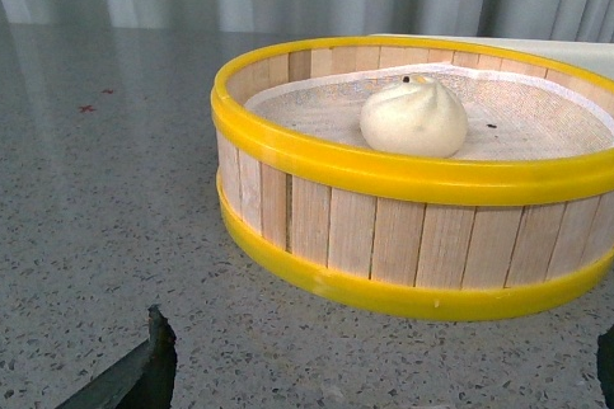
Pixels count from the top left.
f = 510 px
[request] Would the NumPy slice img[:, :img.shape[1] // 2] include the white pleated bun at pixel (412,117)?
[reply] no
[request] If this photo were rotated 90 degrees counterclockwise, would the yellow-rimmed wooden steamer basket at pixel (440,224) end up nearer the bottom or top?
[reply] top
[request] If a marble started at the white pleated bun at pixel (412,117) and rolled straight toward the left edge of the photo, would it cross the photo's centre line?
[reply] yes
